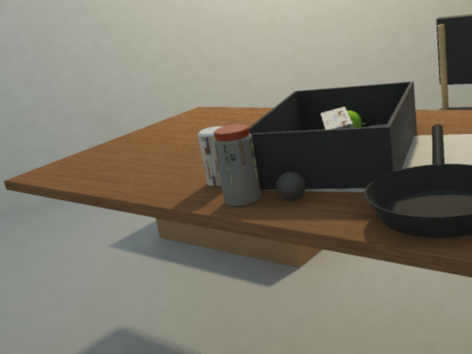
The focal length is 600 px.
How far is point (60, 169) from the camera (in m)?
1.664
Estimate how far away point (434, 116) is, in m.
1.571
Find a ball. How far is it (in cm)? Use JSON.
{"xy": [290, 186], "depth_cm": 113.0}
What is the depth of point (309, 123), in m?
1.573
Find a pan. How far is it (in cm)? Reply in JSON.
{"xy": [425, 196], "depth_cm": 106.4}
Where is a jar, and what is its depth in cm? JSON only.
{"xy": [237, 165], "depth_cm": 114.1}
